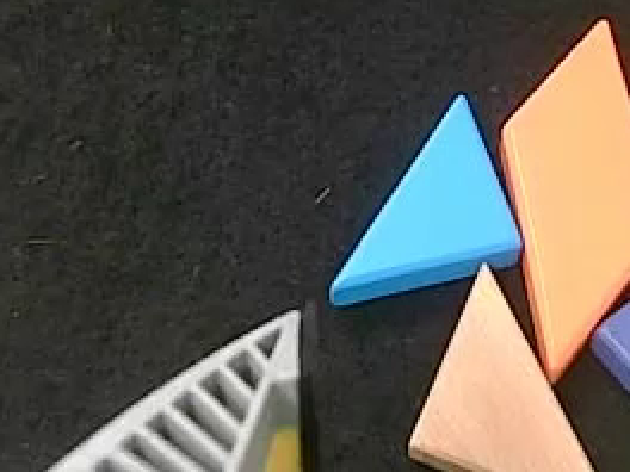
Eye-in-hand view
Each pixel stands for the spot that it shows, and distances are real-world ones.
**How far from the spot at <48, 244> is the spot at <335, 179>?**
5.3 cm

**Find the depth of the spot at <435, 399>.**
17.5 cm

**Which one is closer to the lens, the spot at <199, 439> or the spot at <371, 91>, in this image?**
The spot at <199, 439>

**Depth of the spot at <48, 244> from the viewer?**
19.7 cm

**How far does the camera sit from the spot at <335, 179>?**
20.2 cm

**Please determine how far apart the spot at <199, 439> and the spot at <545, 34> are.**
13.7 cm

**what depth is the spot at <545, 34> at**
21.6 cm

